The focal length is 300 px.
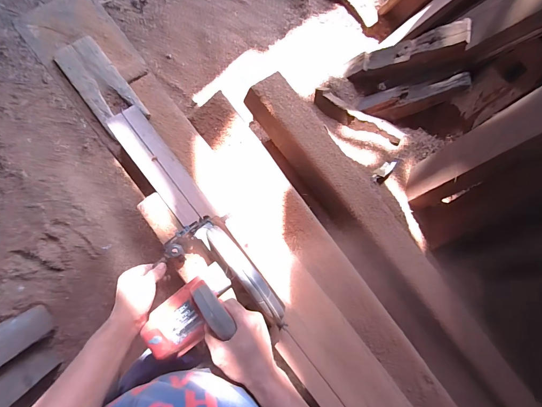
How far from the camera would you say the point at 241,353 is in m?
0.427

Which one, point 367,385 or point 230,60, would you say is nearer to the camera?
point 367,385

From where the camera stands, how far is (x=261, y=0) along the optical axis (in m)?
1.524

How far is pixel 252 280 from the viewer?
470mm

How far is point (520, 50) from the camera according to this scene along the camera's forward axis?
90.3cm

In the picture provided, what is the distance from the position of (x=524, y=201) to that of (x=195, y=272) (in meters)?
1.065

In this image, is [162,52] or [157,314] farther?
[162,52]

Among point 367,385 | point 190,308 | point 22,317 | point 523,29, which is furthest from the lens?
point 22,317

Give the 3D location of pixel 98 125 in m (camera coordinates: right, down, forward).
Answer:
(-0.417, -0.186, 0.721)

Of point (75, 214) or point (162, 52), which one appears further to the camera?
point (162, 52)

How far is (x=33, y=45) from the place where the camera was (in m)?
0.723

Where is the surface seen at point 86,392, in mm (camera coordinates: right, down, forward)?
(-250, 257, 390)

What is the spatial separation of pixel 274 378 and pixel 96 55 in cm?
81.7

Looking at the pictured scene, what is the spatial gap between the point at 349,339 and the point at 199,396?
43.8 cm

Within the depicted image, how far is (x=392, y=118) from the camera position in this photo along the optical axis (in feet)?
3.447

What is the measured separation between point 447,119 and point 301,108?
56.0cm

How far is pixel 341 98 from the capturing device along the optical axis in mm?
1146

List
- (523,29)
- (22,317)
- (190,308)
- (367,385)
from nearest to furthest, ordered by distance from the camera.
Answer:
(190,308)
(367,385)
(523,29)
(22,317)

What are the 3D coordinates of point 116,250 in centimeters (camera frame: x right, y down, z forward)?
(-70.2, 21.2, 133.0)

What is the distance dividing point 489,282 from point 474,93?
27.44 inches

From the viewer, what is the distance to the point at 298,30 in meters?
1.430

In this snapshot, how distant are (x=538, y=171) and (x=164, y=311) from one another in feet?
3.783

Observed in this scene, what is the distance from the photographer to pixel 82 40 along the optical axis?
74.7 cm
